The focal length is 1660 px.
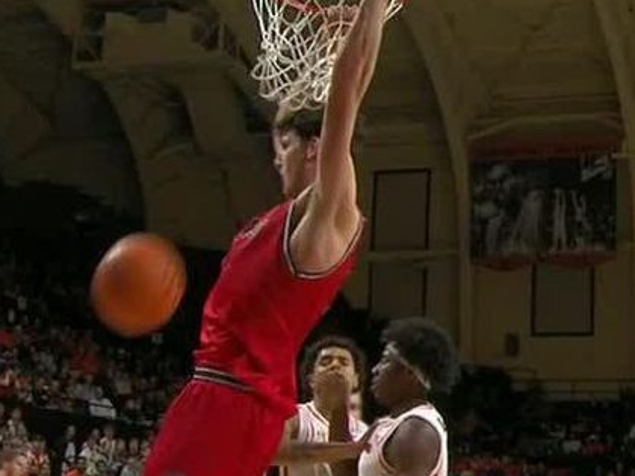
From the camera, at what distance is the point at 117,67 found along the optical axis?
2669cm

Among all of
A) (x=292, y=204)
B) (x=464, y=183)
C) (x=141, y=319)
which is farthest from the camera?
(x=464, y=183)

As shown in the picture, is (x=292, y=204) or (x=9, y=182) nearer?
(x=292, y=204)

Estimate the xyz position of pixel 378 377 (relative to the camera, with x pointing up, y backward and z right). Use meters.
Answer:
(-0.37, -4.46, 0.16)

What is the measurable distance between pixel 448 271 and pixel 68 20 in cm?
916

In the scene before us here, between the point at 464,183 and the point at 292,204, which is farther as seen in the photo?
the point at 464,183

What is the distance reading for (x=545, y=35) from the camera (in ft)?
92.2

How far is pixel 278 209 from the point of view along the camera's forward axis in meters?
4.37

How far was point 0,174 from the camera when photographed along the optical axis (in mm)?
30709

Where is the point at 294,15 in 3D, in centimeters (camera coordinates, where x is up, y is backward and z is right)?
(99, -736, -10)

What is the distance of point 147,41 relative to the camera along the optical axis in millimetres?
26359

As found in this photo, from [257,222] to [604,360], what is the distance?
89.3 ft

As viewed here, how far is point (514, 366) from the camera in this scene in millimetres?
31252

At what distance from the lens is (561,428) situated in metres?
29.4

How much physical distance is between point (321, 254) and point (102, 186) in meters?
28.2

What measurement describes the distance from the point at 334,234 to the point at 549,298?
90.3 ft

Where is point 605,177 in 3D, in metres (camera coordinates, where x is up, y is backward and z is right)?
(1.03, -28.17, 4.93)

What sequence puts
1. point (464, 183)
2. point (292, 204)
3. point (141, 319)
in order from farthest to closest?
point (464, 183) > point (141, 319) > point (292, 204)

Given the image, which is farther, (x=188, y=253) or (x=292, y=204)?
(x=188, y=253)

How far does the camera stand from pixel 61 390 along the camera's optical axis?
2349 centimetres

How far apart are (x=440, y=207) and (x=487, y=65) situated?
341 centimetres

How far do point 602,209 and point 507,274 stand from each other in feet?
12.7

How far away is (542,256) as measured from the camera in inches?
1115
